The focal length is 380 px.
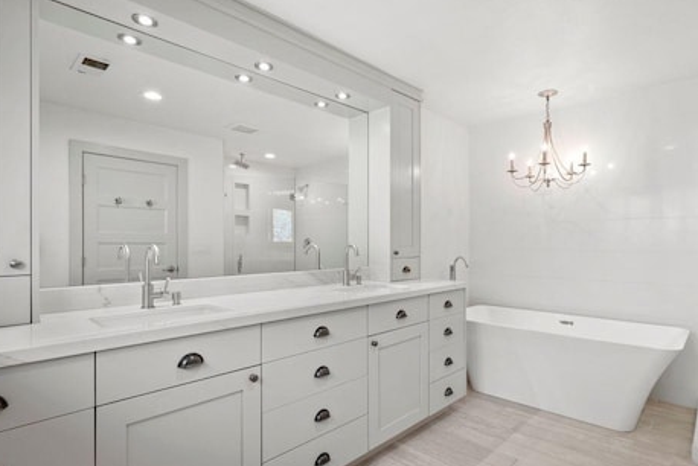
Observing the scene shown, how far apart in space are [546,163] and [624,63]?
2.92ft

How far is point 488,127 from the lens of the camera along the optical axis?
381cm

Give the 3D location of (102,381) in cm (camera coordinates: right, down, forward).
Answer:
(-76, 47, 129)

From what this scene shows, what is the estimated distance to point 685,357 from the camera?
2580 millimetres

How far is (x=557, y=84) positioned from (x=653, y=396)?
8.46 feet

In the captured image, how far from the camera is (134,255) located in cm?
200

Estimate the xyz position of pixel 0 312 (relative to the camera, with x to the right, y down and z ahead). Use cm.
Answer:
(-118, 28, 145)

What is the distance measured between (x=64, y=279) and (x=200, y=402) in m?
0.87

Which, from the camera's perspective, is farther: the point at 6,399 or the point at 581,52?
the point at 581,52

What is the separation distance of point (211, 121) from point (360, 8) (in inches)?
41.0

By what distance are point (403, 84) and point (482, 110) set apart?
963 millimetres

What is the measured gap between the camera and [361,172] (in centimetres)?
298

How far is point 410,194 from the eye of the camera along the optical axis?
306cm

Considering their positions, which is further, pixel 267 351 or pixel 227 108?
pixel 227 108

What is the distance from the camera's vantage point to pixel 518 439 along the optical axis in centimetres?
227

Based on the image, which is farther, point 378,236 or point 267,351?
point 378,236

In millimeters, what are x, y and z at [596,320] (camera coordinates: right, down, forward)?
(2078, 732, 2919)

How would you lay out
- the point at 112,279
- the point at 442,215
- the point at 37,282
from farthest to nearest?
the point at 442,215 > the point at 112,279 > the point at 37,282

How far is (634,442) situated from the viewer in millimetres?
2136

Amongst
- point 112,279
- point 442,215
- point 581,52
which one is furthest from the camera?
point 442,215

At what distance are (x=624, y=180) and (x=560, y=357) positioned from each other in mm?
1586

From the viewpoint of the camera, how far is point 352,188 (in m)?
2.96

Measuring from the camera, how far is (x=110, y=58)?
77.8 inches
